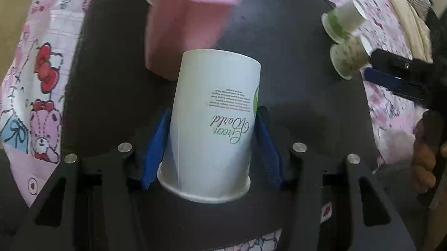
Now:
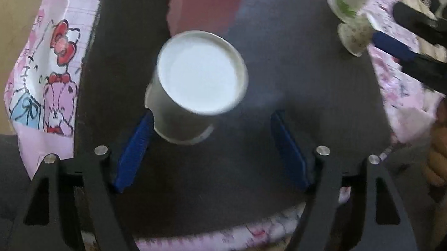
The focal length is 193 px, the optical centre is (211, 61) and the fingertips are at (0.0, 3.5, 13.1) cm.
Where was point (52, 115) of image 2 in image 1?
[38, 142]
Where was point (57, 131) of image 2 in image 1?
[44, 157]
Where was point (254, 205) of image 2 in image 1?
[236, 224]
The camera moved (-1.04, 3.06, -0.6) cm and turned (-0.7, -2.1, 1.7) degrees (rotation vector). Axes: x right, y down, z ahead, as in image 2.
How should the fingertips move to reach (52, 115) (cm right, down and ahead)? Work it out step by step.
Same point in image 1: (38, 142)
Lens distortion: too large to triangulate
Depth ≈ 12.9 cm
Right of the camera ≈ -14.9 cm
Down from the camera ≈ 5.1 cm
Offset = (right, down, depth) - fingertips = (-14.9, 5.1, 12.9) - (0.0, 3.5, 13.1) = (-14.9, 1.6, -0.2) cm
Between the fingers? no
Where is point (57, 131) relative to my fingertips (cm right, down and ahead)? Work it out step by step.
Same point in image 1: (44, 157)
Lens distortion: too large to triangulate
Depth ≈ 12.6 cm
Right of the camera ≈ -14.1 cm
Down from the camera ≈ 6.4 cm
Offset = (right, down, depth) - fingertips = (-14.1, 6.4, 12.6) - (0.0, 3.5, 13.1) = (-14.1, 2.9, -0.5) cm
Between the fingers? no
